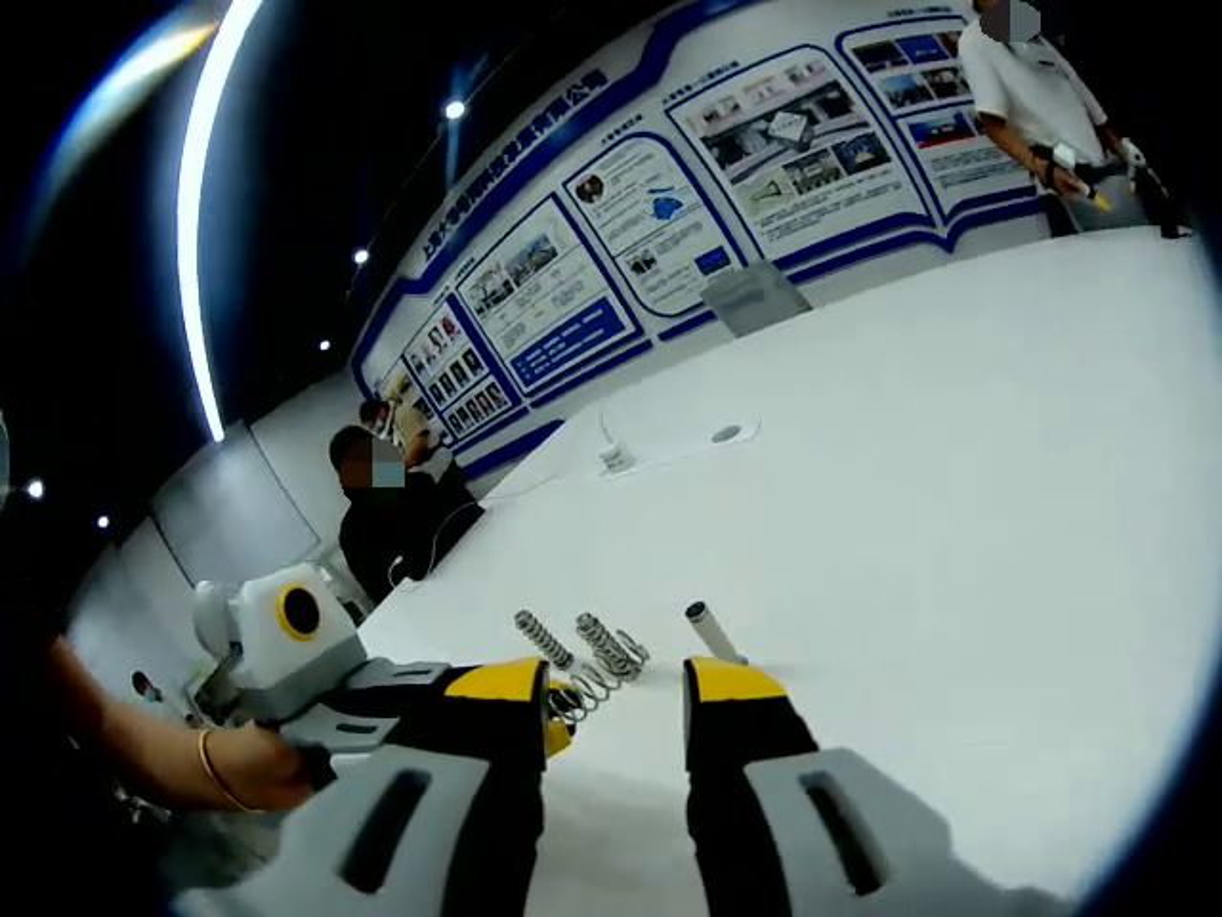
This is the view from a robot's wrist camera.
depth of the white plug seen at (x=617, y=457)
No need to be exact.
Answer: 58 cm.
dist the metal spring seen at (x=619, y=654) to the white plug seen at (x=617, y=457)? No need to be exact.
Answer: 37 cm.
